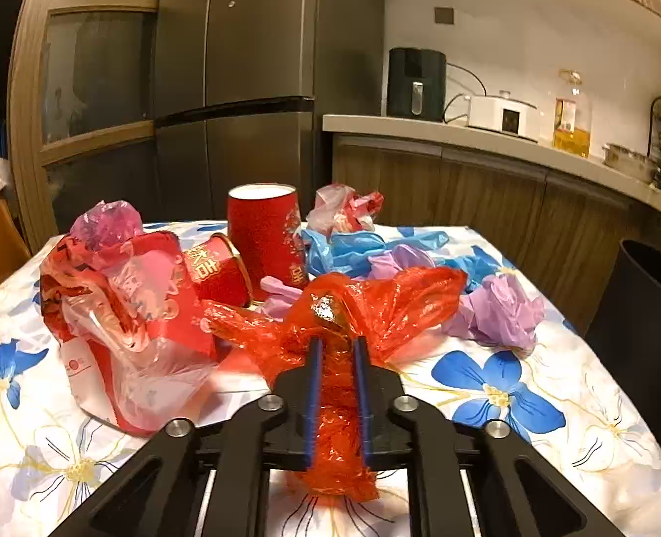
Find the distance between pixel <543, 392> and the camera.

0.151 m

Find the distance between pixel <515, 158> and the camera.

0.615 m

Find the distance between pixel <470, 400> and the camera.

0.148 m

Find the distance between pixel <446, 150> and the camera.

0.692 m

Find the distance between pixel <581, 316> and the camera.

0.674 m

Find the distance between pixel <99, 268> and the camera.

0.121 m

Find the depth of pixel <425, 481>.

0.048 m

